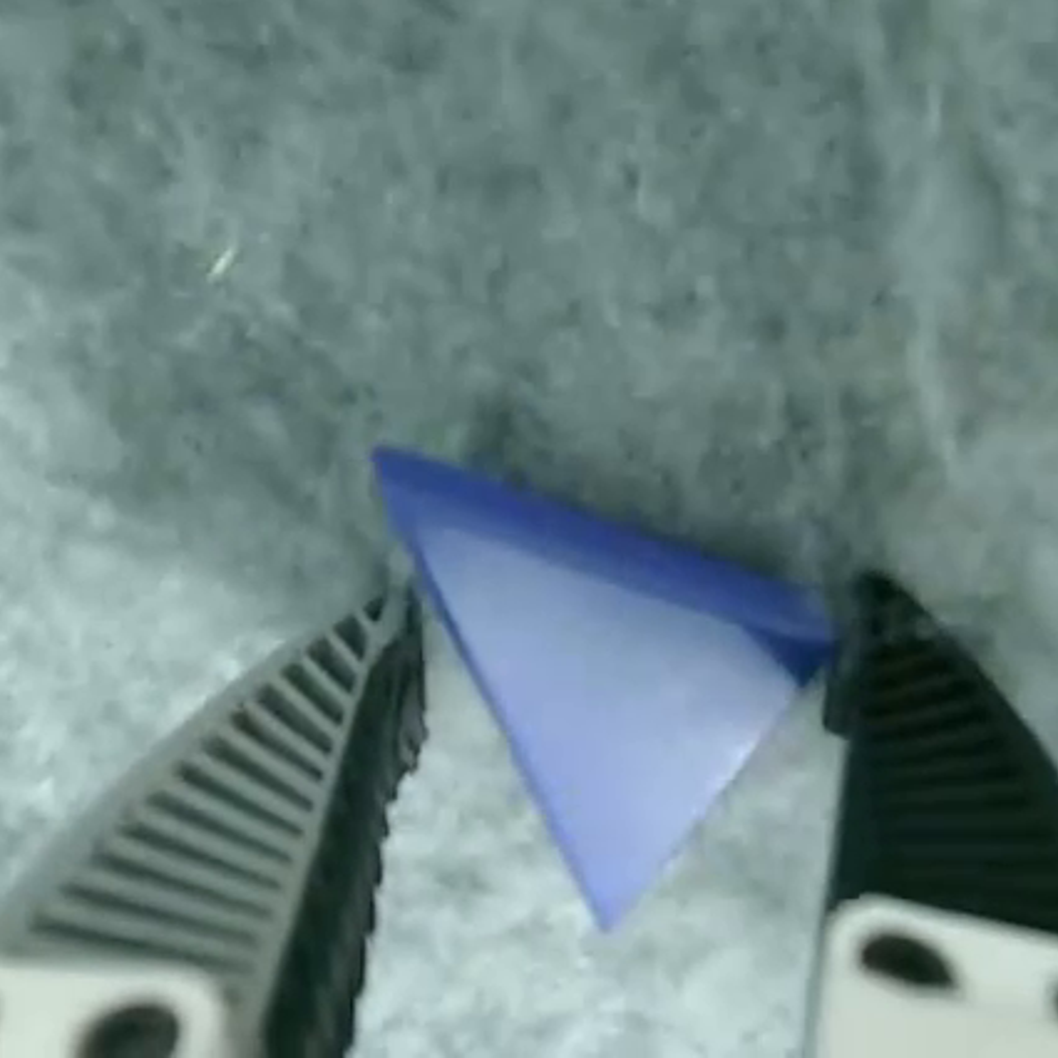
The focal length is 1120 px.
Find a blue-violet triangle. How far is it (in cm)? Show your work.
Pixel: (604, 676)
Endpoints: (482, 693), (732, 561)
Apparent size = √((732 - 482)² + (693 - 561)²) = 283 px
True size ≈ 2.8 cm
Distance from the camera = focal length · true size / apparent size = 1120 · 2.8 / 283 = 11.1 cm
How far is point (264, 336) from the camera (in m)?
0.100
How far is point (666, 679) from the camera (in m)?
0.111
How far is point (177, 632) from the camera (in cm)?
11.4
